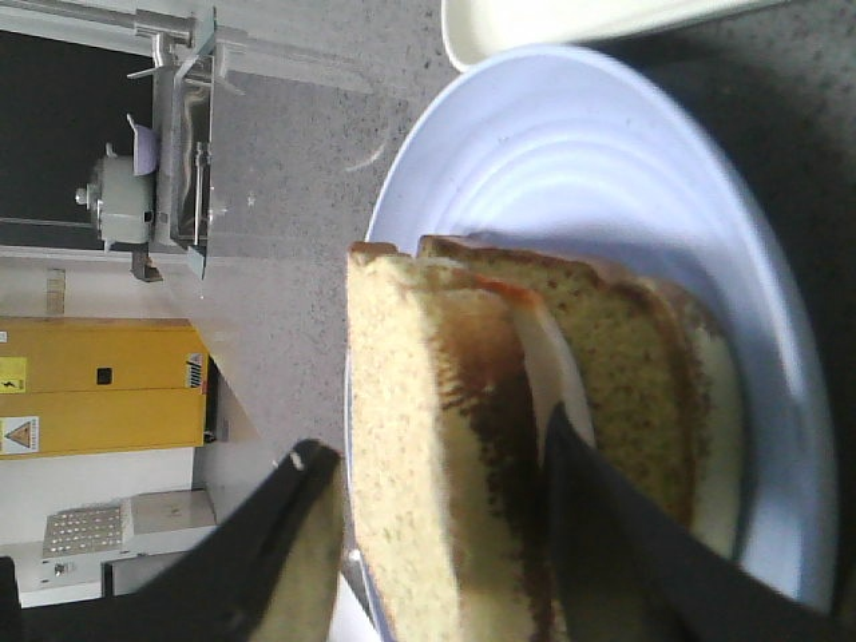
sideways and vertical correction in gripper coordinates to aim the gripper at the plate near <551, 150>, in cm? Go 3.6 cm to the right and 4.4 cm up.
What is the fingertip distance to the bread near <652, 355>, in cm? About 5.8 cm straight-line.
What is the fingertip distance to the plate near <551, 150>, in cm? About 12.4 cm straight-line.
